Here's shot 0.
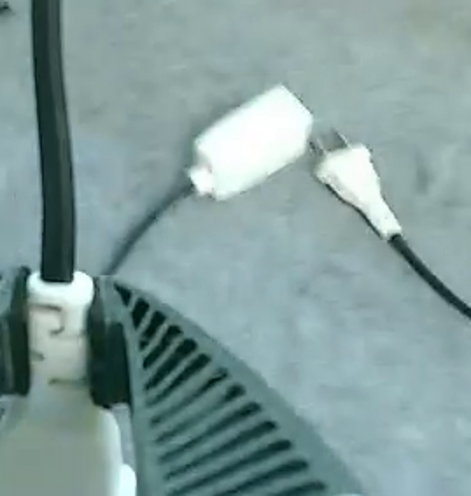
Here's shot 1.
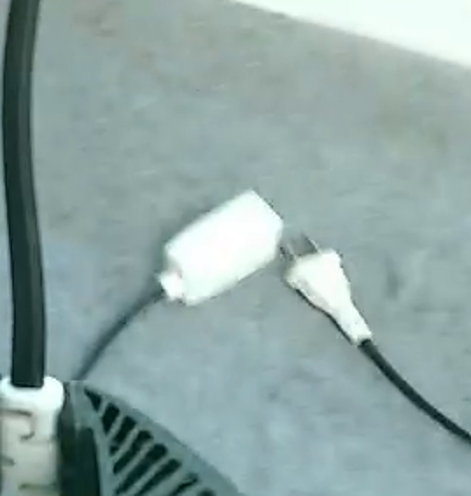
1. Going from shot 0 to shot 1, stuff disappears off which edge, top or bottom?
bottom
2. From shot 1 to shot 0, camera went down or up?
down
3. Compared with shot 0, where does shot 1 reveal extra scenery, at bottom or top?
top
